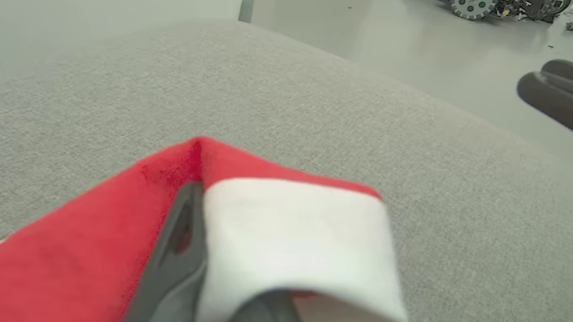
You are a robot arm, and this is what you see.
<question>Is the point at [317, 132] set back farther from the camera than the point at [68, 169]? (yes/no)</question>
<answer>Yes.</answer>
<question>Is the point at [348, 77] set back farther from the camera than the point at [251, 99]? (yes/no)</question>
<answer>Yes.</answer>
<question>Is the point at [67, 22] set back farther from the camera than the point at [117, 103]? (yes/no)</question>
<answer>Yes.</answer>
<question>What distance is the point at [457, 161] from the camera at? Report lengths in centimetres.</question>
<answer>Roughly 38.8 cm.</answer>
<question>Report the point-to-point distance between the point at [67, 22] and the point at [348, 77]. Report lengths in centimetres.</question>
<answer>Roughly 46.5 cm.</answer>
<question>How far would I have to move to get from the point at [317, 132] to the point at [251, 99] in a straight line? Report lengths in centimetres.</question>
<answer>Roughly 6.3 cm.</answer>
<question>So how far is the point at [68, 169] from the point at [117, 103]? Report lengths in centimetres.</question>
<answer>Roughly 9.0 cm.</answer>
